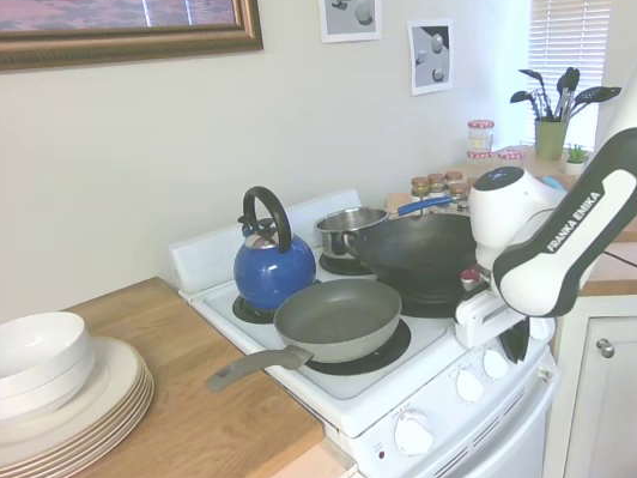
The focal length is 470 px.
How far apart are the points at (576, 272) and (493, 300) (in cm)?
20.7
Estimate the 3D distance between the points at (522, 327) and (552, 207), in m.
0.253
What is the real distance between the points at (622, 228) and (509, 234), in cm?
18.0
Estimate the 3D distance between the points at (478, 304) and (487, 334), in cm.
6.2
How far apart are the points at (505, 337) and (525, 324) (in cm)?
3.7
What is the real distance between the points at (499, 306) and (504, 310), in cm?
1.3
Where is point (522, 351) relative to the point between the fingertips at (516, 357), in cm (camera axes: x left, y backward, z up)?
-0.4, 1.9, 1.5
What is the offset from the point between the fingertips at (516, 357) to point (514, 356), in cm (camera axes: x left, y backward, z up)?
1.1, 2.2, 0.8
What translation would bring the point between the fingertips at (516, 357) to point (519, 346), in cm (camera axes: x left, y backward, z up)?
0.5, 2.8, 2.5
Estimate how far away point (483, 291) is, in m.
0.693
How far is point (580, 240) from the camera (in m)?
0.474
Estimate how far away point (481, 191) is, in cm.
61.4
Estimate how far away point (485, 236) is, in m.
0.639
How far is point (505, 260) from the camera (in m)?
0.544
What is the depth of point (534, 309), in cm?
53.7
